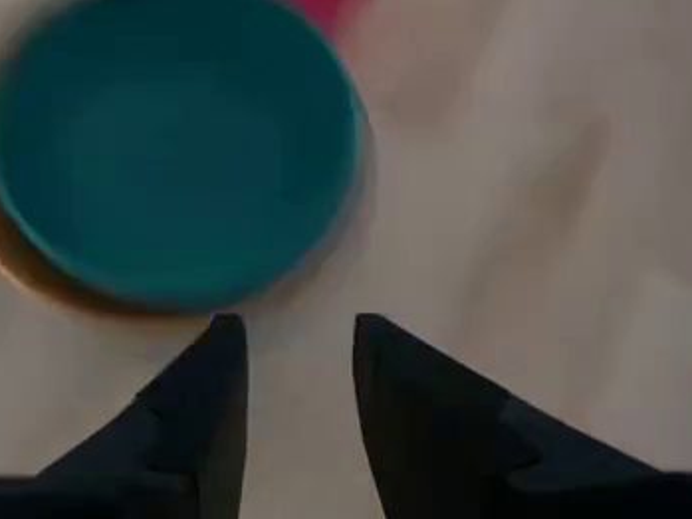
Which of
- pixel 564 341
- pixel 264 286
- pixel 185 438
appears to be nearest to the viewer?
pixel 185 438

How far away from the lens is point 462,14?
412 mm

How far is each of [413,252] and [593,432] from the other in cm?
13.6

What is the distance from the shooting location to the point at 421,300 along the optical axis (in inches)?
14.53

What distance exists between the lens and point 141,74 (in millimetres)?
294

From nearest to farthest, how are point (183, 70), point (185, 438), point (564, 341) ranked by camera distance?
point (185, 438), point (183, 70), point (564, 341)

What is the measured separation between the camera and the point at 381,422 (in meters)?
0.092

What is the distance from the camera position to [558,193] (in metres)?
0.397

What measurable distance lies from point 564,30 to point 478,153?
0.104 metres

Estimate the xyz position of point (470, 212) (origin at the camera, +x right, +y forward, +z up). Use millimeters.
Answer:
(70, 385, 27)

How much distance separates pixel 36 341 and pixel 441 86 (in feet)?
0.911

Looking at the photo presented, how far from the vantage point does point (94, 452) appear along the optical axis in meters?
0.059

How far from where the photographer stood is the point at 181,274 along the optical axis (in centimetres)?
24.9

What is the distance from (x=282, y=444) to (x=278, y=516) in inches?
1.39

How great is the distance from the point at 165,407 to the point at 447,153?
339mm

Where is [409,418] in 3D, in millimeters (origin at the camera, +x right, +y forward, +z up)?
(7, 82, -20)

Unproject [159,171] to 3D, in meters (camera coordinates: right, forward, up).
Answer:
(-0.088, 0.294, 0.042)

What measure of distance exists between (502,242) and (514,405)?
316mm

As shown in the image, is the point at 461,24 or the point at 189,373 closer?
the point at 189,373

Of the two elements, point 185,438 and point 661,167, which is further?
point 661,167

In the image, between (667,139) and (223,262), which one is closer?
(223,262)

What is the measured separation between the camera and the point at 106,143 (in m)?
0.289

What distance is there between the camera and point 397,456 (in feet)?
0.285
